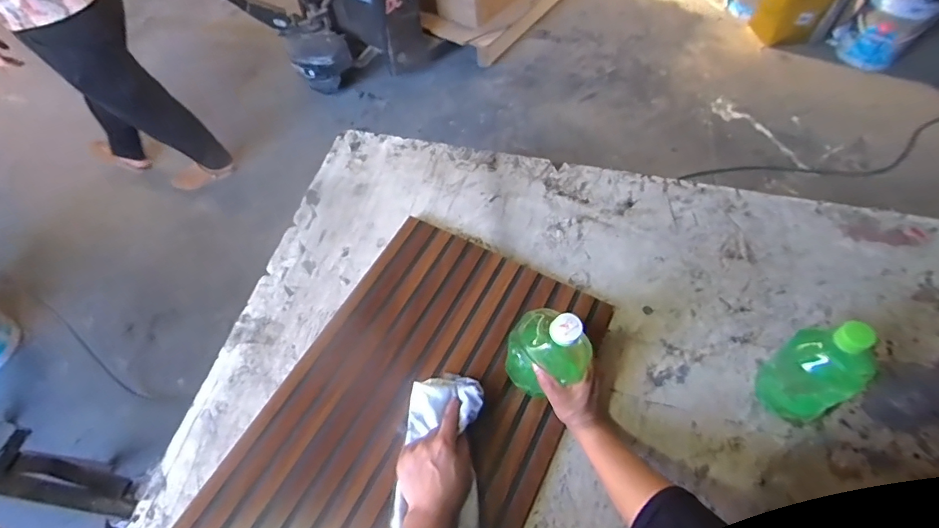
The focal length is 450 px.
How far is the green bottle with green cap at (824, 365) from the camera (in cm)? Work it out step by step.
Endpoints: (759, 401), (876, 333)
True size ≈ 16.5 cm
Apparent size = √((876 − 759)² + (401 − 333)²) = 135 px
Distance from the camera = focal length × true size ÷ apparent size = 450 × 16.5 ÷ 135 = 55.0 cm
